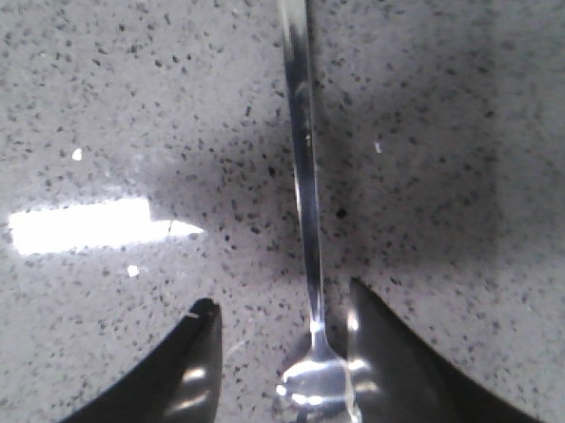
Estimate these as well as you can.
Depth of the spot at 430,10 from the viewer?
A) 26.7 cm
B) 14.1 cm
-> B
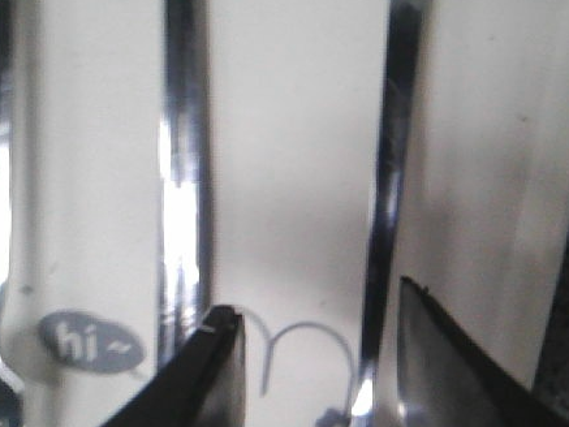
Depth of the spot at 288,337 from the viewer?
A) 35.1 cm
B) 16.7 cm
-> B
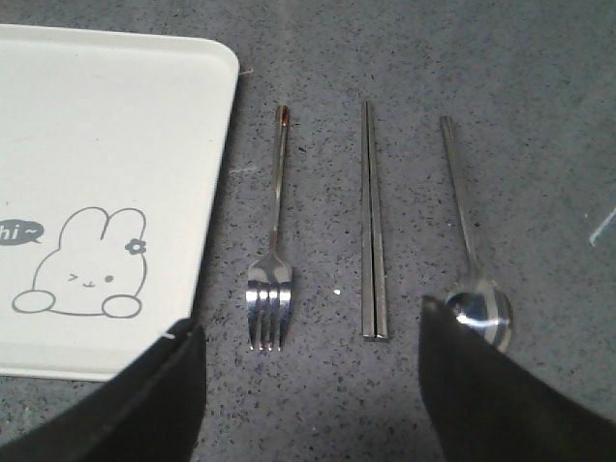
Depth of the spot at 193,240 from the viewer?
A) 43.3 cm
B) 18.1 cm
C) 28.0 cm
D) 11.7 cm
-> C
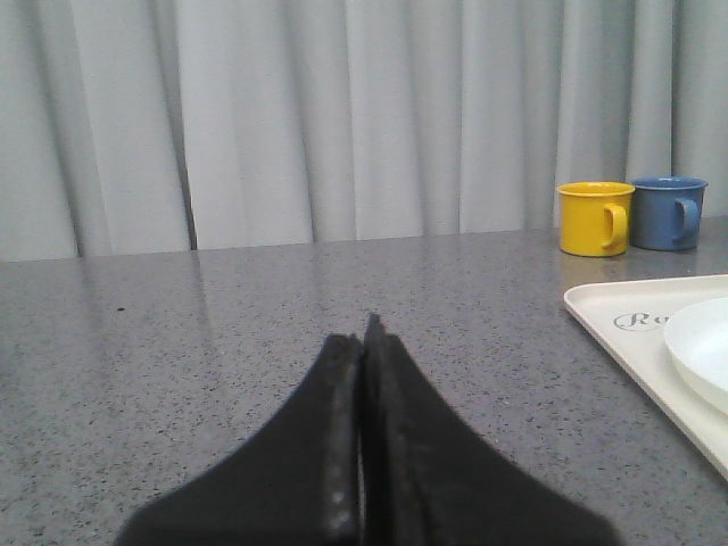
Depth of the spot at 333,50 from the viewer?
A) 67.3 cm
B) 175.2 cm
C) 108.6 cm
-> A
